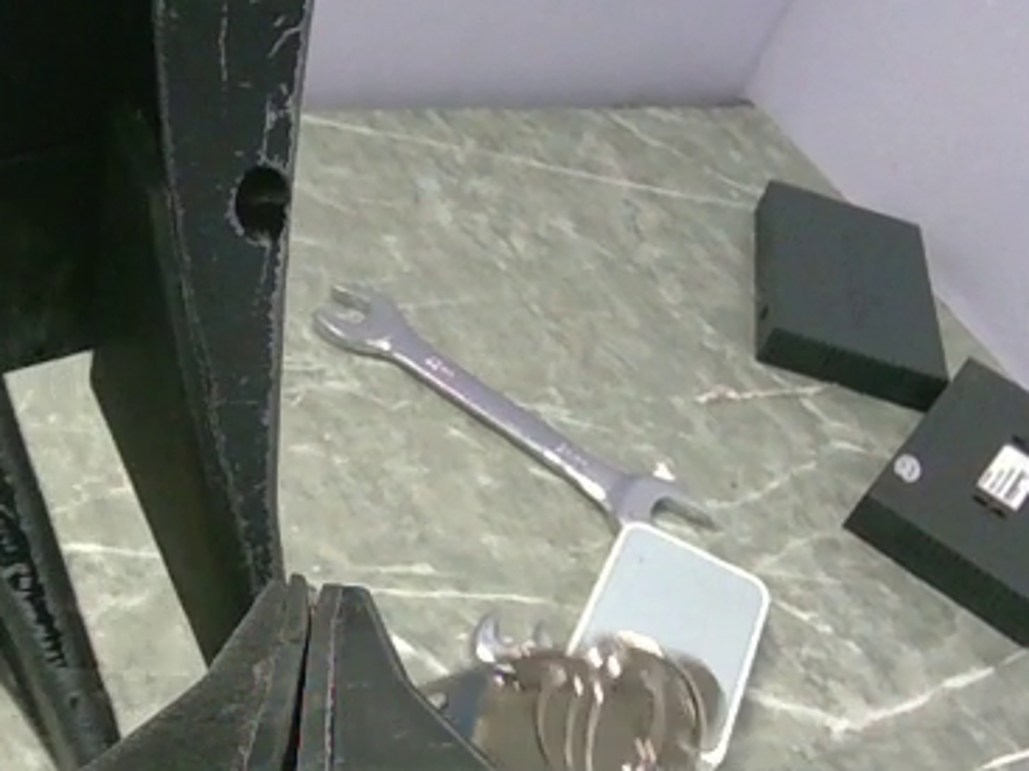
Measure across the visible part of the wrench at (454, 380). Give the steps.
Real size ≈ 19.5 cm
Endpoints: (332, 304), (660, 509)
Size in pixels = √((660 − 332)² + (509 − 304)²) = 387 px
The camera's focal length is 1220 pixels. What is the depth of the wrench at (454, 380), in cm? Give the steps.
Distance from the camera = focal length × real size ÷ size in pixels = 1220 × 19.5 ÷ 387 = 61.5 cm
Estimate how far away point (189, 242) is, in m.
0.14
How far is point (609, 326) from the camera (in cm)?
67.2
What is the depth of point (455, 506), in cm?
55.6
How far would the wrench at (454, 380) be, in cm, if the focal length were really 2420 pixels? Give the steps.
Distance from the camera = focal length × real size ÷ size in pixels = 2420 × 19.5 ÷ 387 = 121.9 cm
